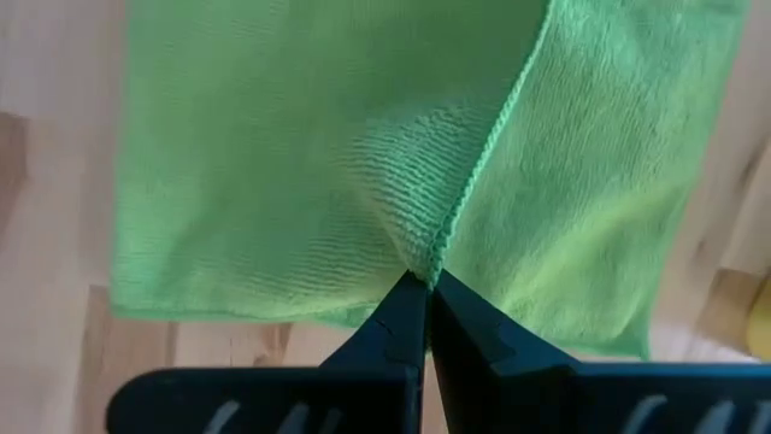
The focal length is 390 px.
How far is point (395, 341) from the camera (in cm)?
6.5
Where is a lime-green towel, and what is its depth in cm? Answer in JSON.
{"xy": [525, 95], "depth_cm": 15.5}
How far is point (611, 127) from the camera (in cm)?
15.8
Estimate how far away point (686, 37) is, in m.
0.156
